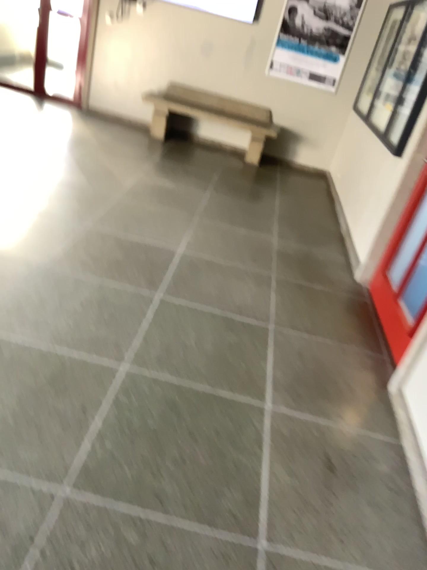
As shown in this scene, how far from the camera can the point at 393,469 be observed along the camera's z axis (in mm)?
2051

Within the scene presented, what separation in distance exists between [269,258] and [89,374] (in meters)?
1.92

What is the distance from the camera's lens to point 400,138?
3623 millimetres

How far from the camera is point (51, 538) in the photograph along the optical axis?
4.84 ft

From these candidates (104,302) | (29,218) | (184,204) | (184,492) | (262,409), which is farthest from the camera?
(184,204)

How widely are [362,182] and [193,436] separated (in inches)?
129

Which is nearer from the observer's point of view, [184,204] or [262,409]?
[262,409]

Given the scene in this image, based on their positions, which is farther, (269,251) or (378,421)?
(269,251)

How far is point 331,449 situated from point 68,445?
1.09 m

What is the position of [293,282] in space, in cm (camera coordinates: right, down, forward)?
(56, 0, 340)

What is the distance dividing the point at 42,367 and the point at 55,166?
9.15ft

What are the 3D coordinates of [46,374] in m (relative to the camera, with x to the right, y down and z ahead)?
(-0.72, 0.39, 2.07)

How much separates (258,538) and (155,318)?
4.22ft

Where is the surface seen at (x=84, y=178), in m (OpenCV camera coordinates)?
(-1.16, -0.94, 4.30)

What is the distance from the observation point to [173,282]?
2.99 m

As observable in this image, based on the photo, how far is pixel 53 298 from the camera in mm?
2559

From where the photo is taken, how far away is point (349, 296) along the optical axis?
11.2ft

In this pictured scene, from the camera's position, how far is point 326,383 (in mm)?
2471

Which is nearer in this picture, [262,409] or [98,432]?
[98,432]

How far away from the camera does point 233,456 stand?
192cm

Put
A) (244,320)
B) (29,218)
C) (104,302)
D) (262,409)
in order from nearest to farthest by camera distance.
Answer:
(262,409)
(104,302)
(244,320)
(29,218)

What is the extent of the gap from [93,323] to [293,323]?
1.20 metres

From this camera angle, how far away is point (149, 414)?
6.57ft
